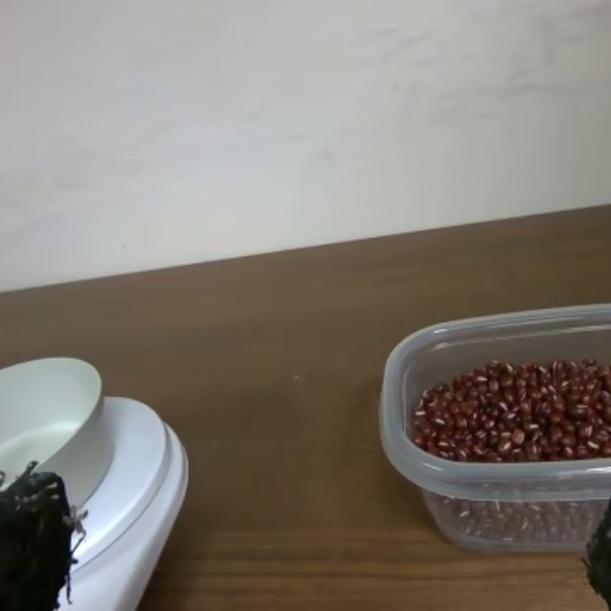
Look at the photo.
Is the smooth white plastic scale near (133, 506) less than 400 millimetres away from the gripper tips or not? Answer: Yes
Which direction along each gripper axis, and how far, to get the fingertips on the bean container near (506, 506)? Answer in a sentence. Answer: The fingertips will meet the bean container near (506, 506) after a gripper-frame move of 68 millimetres right, 100 millimetres down and 102 millimetres forward.
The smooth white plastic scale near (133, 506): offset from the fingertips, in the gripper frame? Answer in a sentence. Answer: It's 109 millimetres left, 143 millimetres down and 143 millimetres forward.
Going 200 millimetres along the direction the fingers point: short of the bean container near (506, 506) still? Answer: No
